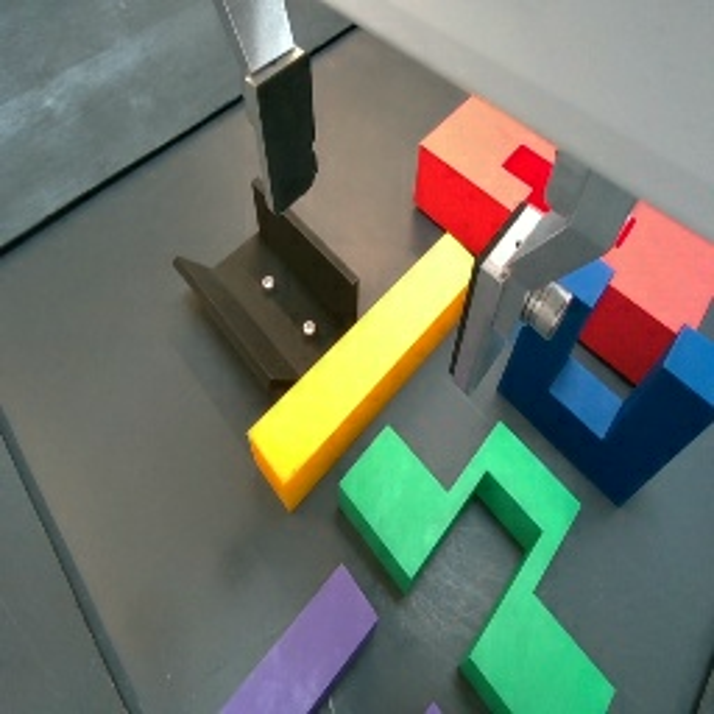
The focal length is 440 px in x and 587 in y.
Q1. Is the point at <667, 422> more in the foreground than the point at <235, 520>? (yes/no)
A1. yes

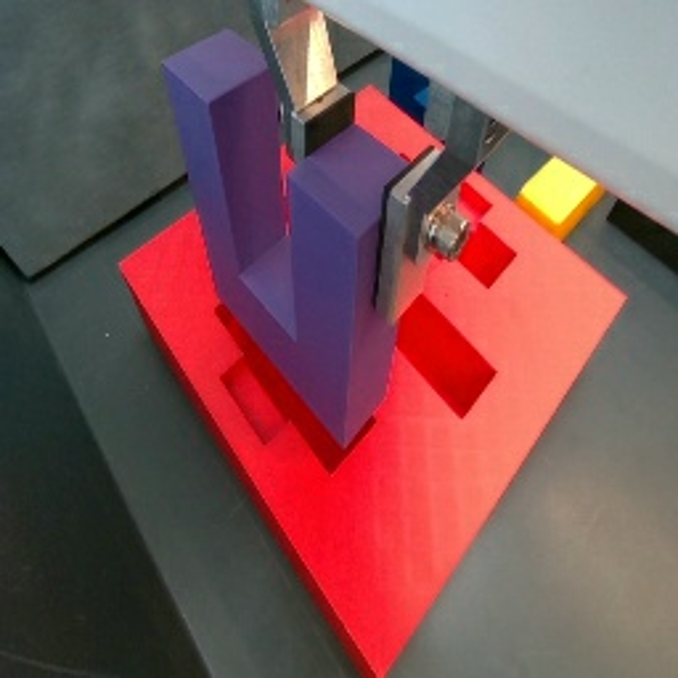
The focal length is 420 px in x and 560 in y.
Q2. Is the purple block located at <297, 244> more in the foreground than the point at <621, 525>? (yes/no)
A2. yes

